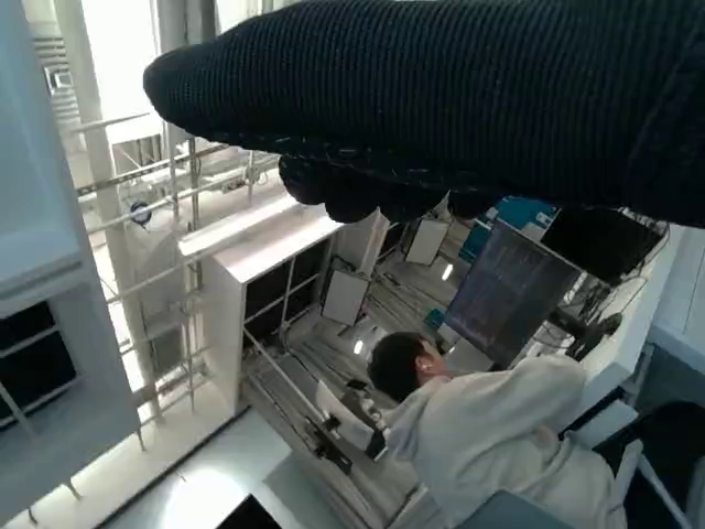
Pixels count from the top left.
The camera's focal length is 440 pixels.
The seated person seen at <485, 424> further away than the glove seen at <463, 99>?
yes
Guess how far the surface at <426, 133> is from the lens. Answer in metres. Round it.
0.07 m
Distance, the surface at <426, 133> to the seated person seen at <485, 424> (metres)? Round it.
0.90 m
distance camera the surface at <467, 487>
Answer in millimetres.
842 mm
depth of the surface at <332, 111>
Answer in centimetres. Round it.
7 cm
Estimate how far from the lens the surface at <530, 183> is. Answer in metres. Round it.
0.06 m
